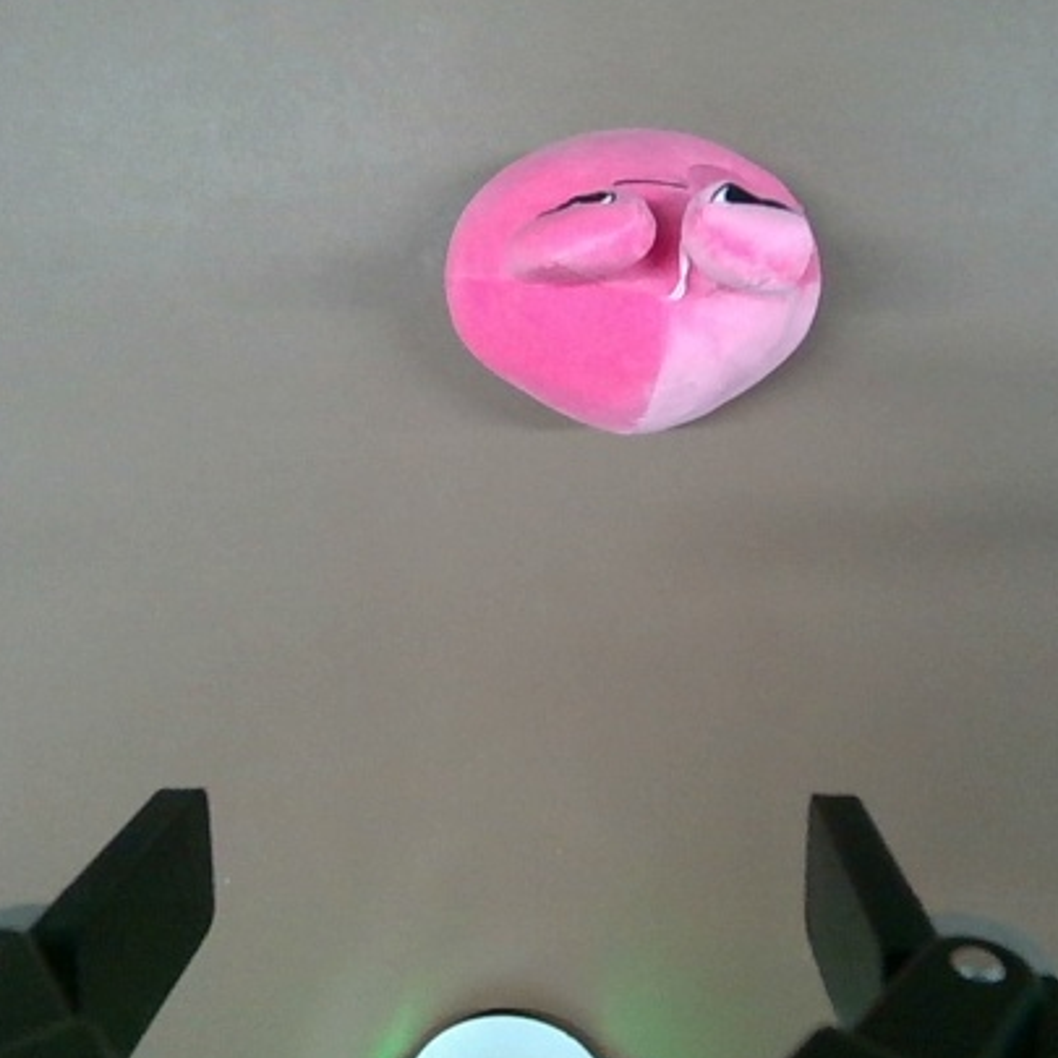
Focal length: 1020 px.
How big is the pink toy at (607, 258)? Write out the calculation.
Real size ≈ 16.7 cm
Endpoints: (484, 187), (780, 359)
Size in pixels = √((780 - 484)² + (359 - 187)²) = 342 px
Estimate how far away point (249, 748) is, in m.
0.67
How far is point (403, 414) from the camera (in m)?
0.61
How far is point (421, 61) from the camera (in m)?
0.57
